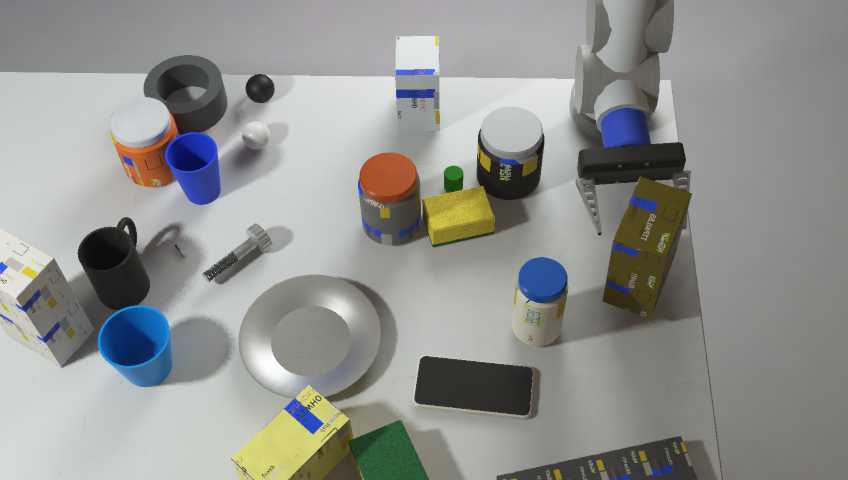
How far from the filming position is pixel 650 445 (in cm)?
124.5

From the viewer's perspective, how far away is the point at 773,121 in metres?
2.349

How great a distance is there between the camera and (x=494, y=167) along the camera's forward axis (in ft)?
4.634

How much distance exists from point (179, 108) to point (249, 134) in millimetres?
109

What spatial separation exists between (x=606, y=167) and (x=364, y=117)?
0.392 m

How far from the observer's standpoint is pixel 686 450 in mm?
1240

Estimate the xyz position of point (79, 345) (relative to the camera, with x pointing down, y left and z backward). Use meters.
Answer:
(0.134, 0.437, -1.350)

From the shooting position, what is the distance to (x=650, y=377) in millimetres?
1315

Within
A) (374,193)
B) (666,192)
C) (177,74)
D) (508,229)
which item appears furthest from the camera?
(177,74)

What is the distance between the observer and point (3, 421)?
1.298 m

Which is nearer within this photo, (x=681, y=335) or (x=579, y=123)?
(x=681, y=335)

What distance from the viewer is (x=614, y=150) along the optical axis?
1.350 meters

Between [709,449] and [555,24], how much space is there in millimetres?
1478

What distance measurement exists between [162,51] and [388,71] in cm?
53.8

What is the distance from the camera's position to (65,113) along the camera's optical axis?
157.3 centimetres

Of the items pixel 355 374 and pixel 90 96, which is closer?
pixel 355 374

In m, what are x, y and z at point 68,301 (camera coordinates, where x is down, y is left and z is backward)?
(0.074, 0.430, -1.287)
